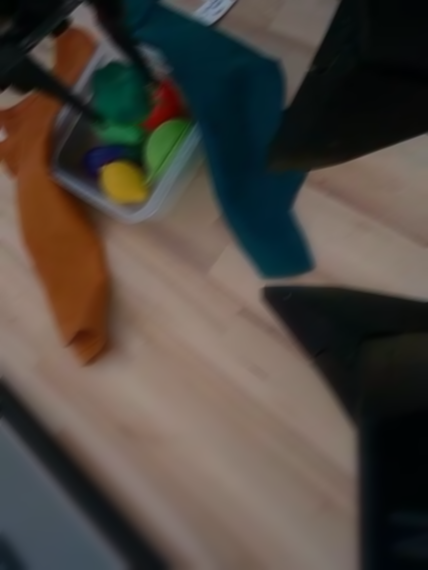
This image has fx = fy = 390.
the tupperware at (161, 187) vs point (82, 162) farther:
point (82, 162)
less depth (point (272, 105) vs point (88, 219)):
point (272, 105)
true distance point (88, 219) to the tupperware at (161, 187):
0.15 meters
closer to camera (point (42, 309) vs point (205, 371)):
point (205, 371)
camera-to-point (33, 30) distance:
0.27 meters
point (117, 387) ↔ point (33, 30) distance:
0.34 meters
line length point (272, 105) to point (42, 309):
0.36 meters
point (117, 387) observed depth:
0.43 meters
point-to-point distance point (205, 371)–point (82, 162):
0.28 meters
